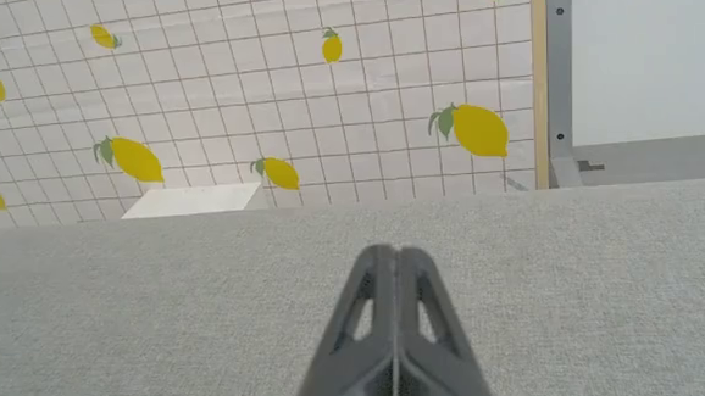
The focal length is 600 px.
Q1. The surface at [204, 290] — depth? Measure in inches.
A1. I'd say 14.6 in.

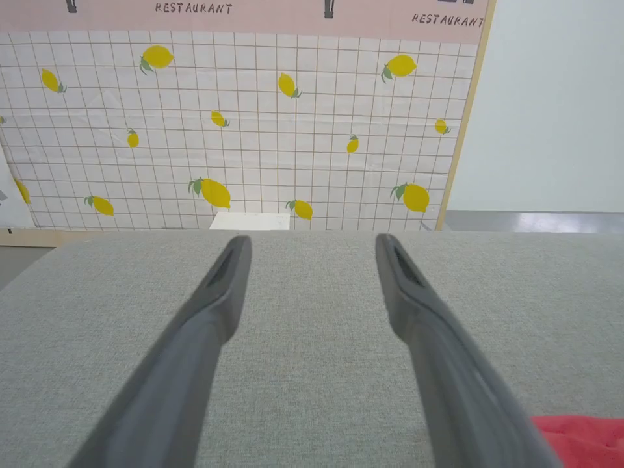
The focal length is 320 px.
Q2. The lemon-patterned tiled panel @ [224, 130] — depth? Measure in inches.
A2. I'd say 32.6 in.

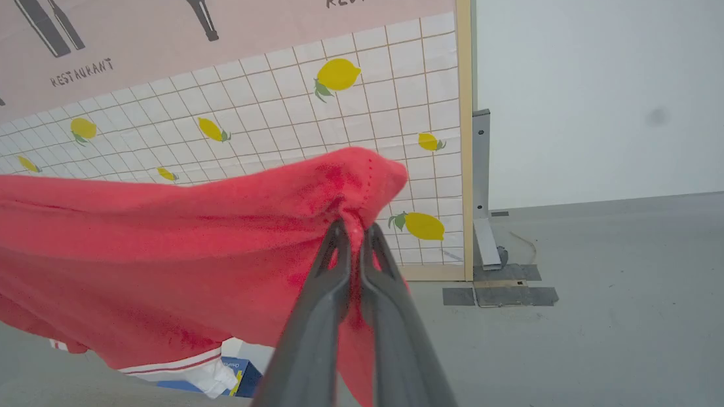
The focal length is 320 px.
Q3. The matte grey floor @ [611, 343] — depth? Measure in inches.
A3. I'd say 25.7 in.

